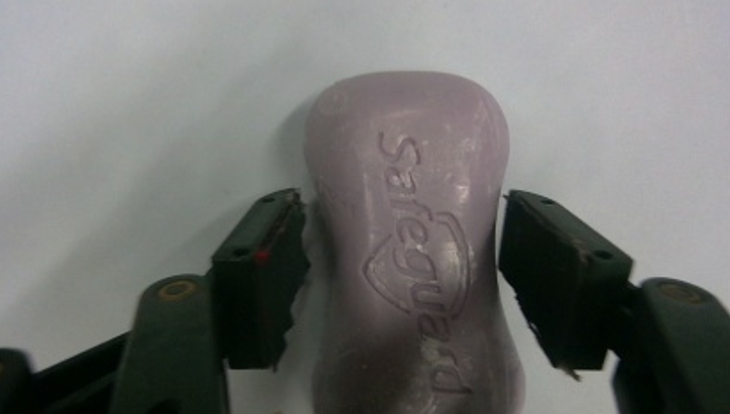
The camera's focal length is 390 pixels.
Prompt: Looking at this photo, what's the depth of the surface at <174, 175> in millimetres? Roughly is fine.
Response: 112 millimeters.

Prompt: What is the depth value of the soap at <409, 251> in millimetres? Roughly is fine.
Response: 82 millimeters.

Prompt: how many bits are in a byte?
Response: 8 bits

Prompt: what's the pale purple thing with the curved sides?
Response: A bar of Safeguard soap

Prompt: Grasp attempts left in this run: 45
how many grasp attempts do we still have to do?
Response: There are 45 grasp attempts left.

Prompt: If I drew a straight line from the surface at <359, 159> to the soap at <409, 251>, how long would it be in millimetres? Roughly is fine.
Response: 22 millimeters.

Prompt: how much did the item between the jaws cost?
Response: I can't tell its price from the photo.

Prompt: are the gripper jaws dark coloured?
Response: Yes, the jaws are dark.

